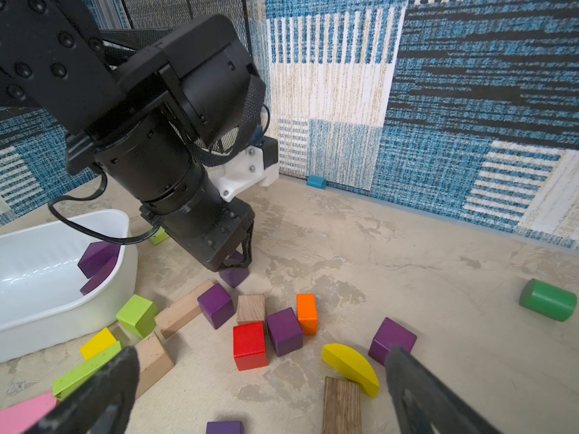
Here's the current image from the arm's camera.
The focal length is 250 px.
Query: With the origin at the oblong brick at (97, 256) and x increasing to the right in the image, is the gripped block at (234, 276)'s x coordinate negative or positive? Format: JSON
Result: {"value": "positive"}
Query: If the gripper is at the image centre, which way, left or right, must it move in the image to reach the oblong brick at (97, 256)? Format: JSON
Result: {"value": "left"}
Query: Leaving out the nearer of the red cube at (249, 344) and the oblong brick at (97, 256) to the camera, is the red cube at (249, 344) the one left? Format: JSON
Result: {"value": "no"}
Query: If detections are sorted by top-left-origin y in ascending order, which comes first, the gripped block at (234, 276) or the red cube at (249, 344)? Format: JSON
Result: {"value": "the gripped block"}
Query: If a point cloud filter discards everything beyond a cutoff distance, which of the oblong brick at (97, 256) or the red cube at (249, 344) could survive while the other is cut? Format: JSON
Result: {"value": "the red cube"}
Query: Cropping away the upper part of the picture bit by bit, which of the oblong brick at (97, 256) or the red cube at (249, 344) is the last to remain? Format: JSON
Result: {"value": "the red cube"}
